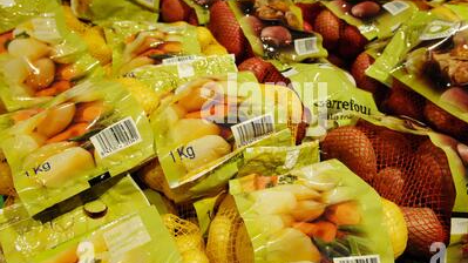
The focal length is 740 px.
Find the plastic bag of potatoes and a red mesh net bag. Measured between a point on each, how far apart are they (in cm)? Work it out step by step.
Plastic bag of potatoes: at (313, 228), depth ≈ 68.6 cm
Red mesh net bag: at (400, 176), depth ≈ 78.3 cm
Gap across the image ≈ 10.6 cm
Depth gap = 78.3 - 68.6 = 9.7 cm
Straight-line distance = sqrt(gap across the image^2 + depth gap^2) = sqrt(10.6^2 + 9.7^2) = 14.4 cm
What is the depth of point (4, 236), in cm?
70.7
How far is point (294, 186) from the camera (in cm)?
72.5
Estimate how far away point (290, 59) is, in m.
0.98
